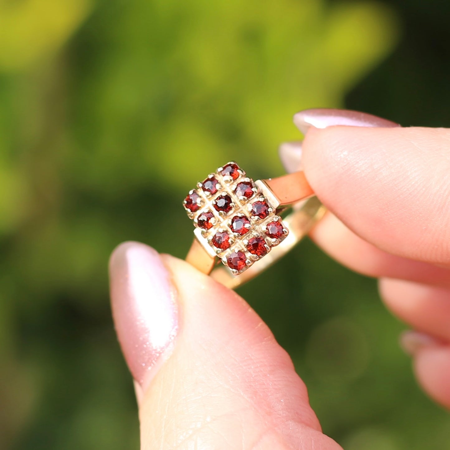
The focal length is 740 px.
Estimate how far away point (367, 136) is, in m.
0.084
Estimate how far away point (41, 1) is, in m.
0.119
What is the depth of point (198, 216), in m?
0.089
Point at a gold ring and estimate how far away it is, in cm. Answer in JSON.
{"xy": [247, 222], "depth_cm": 8.8}
